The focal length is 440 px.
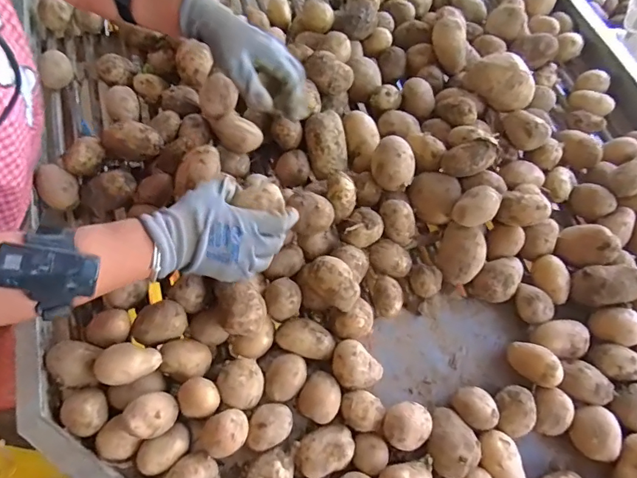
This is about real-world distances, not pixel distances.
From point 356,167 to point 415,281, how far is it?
0.604 feet

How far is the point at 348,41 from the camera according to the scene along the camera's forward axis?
0.703m

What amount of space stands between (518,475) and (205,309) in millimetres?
400

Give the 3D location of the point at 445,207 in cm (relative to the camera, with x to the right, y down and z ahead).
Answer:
(17.0, -4.3, 61.2)

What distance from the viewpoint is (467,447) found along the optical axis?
0.493 metres

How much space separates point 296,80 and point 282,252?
0.210 m

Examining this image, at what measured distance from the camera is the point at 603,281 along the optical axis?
0.584 m

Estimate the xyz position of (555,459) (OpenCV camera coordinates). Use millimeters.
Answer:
(279, 261, 545)

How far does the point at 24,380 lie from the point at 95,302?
0.120 meters

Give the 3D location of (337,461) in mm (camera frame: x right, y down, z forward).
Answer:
(20, 240, 478)

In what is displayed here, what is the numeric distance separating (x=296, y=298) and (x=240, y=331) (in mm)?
88

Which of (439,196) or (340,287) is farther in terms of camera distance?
(439,196)

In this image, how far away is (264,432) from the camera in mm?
472

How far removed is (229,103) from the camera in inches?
23.43

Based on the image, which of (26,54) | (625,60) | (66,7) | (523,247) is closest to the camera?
(26,54)

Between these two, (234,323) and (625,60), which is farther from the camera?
(625,60)

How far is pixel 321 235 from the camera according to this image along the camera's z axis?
0.585 meters

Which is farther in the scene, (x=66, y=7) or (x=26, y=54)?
(x=66, y=7)

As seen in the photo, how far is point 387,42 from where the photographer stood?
0.751 meters

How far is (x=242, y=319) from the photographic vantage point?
1.585 feet

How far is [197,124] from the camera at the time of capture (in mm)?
635

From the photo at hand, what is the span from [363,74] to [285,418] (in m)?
0.524

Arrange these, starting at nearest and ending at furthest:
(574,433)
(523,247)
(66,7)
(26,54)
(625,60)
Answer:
(26,54), (574,433), (523,247), (66,7), (625,60)
